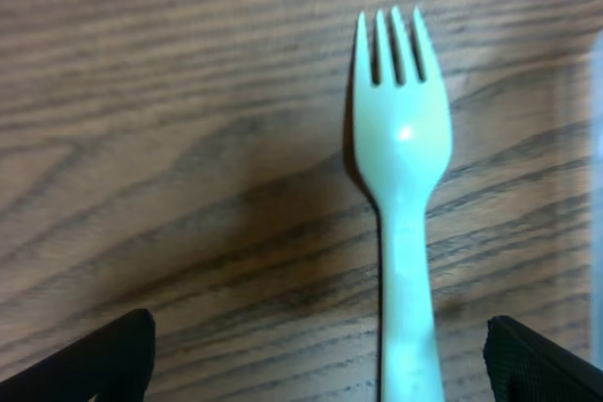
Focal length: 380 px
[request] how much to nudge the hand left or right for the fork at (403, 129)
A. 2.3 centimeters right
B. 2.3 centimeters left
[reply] A. 2.3 centimeters right
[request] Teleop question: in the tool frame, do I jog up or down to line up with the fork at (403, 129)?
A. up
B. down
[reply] A. up
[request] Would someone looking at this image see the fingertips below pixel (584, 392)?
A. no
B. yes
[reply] A. no
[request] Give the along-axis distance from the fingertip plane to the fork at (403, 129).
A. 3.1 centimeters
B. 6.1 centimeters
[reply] A. 3.1 centimeters
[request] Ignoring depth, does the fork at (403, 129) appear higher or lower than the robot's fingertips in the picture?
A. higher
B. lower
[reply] A. higher
